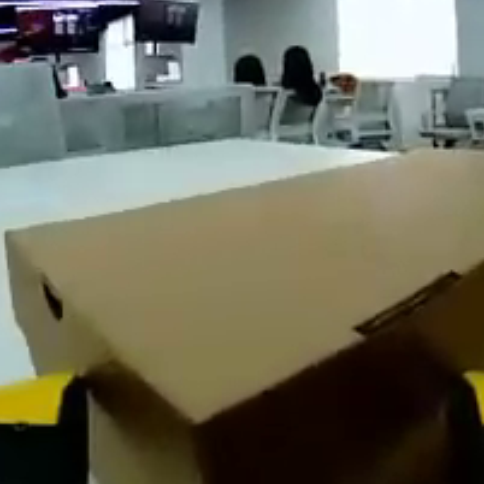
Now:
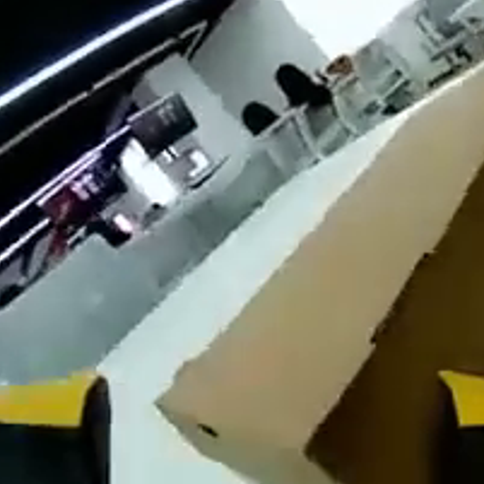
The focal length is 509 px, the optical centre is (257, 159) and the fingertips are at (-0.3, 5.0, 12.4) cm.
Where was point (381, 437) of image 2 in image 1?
[259, 459]
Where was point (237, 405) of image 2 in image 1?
[96, 295]
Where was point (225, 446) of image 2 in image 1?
[55, 329]
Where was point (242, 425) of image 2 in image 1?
[95, 317]
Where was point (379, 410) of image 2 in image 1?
[281, 424]
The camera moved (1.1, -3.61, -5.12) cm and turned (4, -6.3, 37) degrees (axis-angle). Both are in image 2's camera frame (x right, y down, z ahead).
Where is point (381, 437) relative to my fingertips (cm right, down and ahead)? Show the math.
In image 1: (259, 459)
Lens distortion: large, but it has little effect on this depth
Without the rotation = (259, 459) rotated by (-4, 6.3, -37) degrees = (518, 431)
Parallax in x = 518 − 381 = 137 px
Pixels from centre = 518 − 257 = 261 px
Depth = (focal length × move right − pixels from centre × move ahead) / parallax = (509 × 1.1 − 261 × (-5.12)) / 137 = (559.9 − (-1336.32)) / 137 = 1896.22 / 137 = 13.8 cm
Right of the camera ≈ 3.9 cm
Down from the camera ≈ 8.6 cm
Offset = (right, down, depth) − fingertips = (3.9, 8.6, 13.8) − (-0.3, 5.0, 12.4) = (4.2, 3.6, 1.4) cm
Between the fingers? no
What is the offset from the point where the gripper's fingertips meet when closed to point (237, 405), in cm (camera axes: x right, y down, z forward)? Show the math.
In image 1: (96, 295)
Lens distortion: large, but it has little effect on this depth
Without the rotation = (96, 295) rotated by (-4, 6.3, -37) degrees = (274, 382)
Parallax in x = 274 − 237 = 37 px
Pixels from centre = 274 − 257 = 17 px
Depth = (focal length × move right − pixels from centre × move ahead) / parallax = (509 × 1.1 − 17 × (-5.12)) / 37 = (559.9 − (-87.04)) / 37 = 646.94 / 37 = 17.5 cm
Right of the camera ≈ -0.8 cm
Down from the camera ≈ 9.2 cm
Offset = (right, down, depth) − fingertips = (-0.8, 9.2, 17.5) − (-0.3, 5.0, 12.4) = (-0.5, 4.2, 5.1) cm
Between the fingers? no
